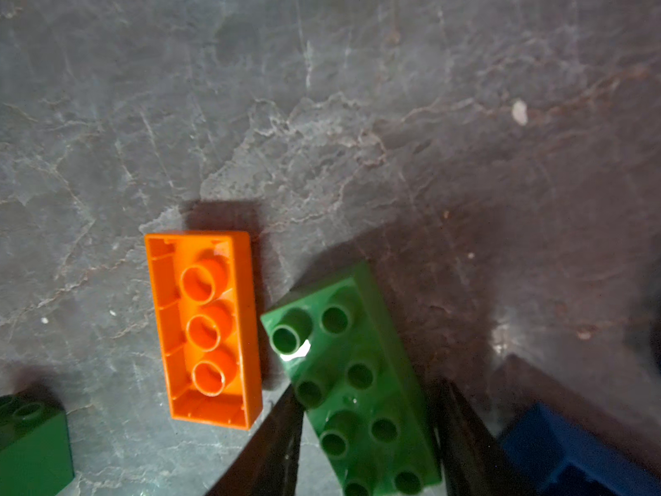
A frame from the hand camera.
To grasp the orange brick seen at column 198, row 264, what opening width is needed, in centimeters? 3.4
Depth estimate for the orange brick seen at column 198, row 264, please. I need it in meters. 0.091
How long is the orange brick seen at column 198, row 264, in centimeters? 6.5
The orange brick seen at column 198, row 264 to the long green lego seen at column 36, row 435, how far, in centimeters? 12.0
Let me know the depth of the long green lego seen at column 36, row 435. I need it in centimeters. 12.2
